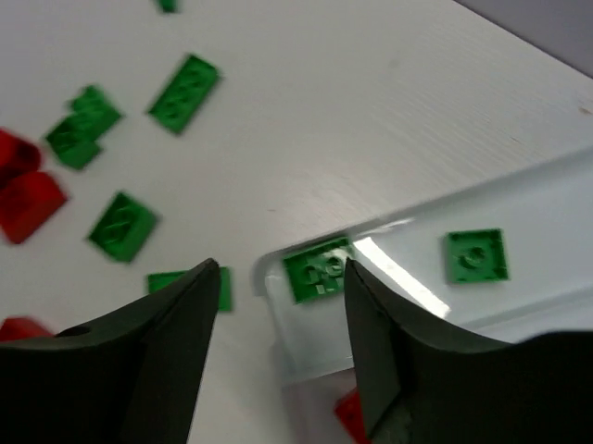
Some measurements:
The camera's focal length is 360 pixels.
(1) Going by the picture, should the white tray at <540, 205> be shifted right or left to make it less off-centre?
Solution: Left
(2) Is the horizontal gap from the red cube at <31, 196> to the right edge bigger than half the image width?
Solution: Yes
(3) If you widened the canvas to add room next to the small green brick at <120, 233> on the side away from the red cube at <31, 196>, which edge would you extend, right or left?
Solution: Right
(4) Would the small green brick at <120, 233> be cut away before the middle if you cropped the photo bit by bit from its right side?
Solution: No
